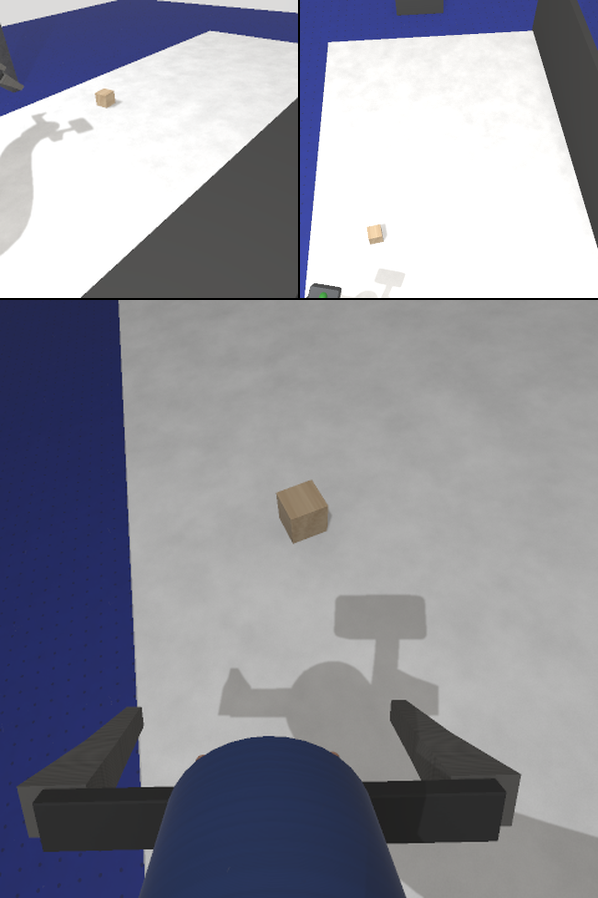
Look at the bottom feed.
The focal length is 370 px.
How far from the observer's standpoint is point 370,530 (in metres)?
0.350

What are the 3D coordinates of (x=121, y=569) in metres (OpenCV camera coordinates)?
(-0.581, -0.096, 1.148)

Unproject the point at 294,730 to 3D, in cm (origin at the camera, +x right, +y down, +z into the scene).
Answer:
(-0.4, 9.6, 26.8)

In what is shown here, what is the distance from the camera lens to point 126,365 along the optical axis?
0.510m

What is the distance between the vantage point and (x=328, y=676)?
0.287m

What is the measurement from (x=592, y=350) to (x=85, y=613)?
1218mm

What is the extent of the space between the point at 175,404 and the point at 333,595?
34.0cm

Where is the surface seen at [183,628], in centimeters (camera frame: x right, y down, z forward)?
(-10.0, 2.5, 31.0)

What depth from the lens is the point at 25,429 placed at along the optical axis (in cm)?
152.6

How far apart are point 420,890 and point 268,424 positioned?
1.455ft

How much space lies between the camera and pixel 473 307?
51.7cm

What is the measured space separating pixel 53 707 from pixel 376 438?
1036 millimetres

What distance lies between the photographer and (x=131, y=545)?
0.354 m

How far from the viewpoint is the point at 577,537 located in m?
0.337

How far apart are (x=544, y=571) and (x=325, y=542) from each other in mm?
180

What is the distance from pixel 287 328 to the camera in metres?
0.525

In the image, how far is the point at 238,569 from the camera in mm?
336
